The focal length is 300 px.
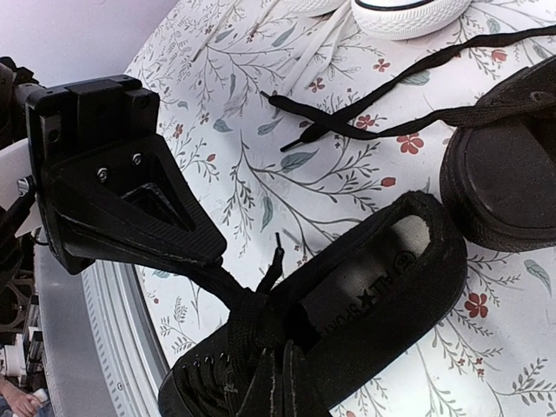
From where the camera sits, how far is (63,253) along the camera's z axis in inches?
4.84

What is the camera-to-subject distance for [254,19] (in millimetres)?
298

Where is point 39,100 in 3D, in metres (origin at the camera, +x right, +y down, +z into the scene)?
(-0.102, -0.045, 0.092)

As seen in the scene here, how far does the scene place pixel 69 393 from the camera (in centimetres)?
39.4

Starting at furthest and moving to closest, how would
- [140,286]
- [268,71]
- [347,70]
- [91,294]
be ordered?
1. [91,294]
2. [140,286]
3. [268,71]
4. [347,70]

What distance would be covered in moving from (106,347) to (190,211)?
0.329 metres

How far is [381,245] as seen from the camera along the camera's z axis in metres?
0.147

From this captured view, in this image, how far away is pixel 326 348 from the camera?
4.53 inches

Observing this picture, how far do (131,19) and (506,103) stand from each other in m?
0.679

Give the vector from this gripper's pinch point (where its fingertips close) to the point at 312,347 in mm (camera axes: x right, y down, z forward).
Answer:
(13, 10, 27)

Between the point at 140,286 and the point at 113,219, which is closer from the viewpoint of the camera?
the point at 113,219

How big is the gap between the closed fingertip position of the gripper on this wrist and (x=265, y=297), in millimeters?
30

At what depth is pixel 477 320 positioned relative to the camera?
125mm

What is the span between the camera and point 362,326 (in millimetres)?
109

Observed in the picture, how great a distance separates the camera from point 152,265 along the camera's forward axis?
0.117 m

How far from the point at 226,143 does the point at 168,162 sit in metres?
0.133

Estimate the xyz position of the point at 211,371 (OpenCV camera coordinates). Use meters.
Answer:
(-0.040, 0.096, 0.152)

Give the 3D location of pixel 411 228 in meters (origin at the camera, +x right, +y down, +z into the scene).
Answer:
(0.066, 0.011, 0.138)

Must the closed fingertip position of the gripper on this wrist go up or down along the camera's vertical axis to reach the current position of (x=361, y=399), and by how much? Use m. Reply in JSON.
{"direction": "down", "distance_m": 0.064}

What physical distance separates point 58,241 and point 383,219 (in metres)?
0.150

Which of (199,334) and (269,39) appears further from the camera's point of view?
(269,39)

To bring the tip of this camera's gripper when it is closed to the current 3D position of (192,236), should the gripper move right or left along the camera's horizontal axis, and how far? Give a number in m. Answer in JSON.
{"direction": "left", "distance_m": 0.037}

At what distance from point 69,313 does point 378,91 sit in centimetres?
58.7

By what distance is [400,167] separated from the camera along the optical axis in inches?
6.75

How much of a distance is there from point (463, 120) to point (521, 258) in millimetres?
80

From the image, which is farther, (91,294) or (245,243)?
(91,294)

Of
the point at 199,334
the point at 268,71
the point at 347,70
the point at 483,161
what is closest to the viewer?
the point at 483,161
